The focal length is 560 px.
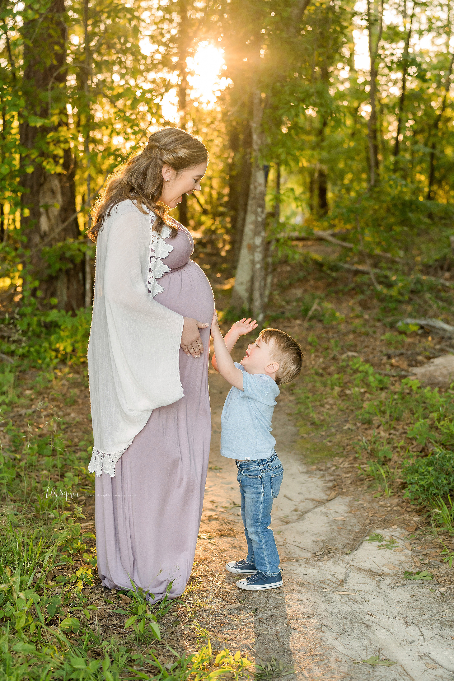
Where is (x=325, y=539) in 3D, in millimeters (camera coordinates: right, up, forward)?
(651, -1322, 3744)

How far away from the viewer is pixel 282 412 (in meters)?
6.15

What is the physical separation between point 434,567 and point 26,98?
645 cm

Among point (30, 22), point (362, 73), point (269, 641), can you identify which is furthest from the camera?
point (362, 73)

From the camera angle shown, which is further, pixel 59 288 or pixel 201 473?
pixel 59 288

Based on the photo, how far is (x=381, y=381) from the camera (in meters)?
6.05

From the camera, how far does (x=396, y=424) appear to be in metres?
5.15

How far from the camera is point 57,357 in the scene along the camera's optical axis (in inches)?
270

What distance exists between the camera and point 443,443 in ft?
14.9

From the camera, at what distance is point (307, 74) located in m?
7.49

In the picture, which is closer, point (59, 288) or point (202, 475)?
point (202, 475)

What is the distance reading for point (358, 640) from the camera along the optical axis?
2.66 m

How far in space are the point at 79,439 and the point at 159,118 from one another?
11.4ft

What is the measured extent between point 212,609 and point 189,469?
2.36ft

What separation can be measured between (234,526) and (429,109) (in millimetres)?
12570

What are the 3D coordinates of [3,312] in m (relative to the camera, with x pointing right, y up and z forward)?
(-2.83, 0.36, 7.15)

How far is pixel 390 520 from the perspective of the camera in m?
3.91

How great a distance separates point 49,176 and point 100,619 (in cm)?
590

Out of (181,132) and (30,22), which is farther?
(30,22)

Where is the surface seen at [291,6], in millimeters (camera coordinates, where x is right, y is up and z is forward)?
(840, 4381, 7431)

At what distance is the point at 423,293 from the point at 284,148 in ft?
11.2

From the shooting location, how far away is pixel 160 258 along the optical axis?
111 inches

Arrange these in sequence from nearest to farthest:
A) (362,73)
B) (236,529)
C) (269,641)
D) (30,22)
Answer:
(269,641), (236,529), (30,22), (362,73)
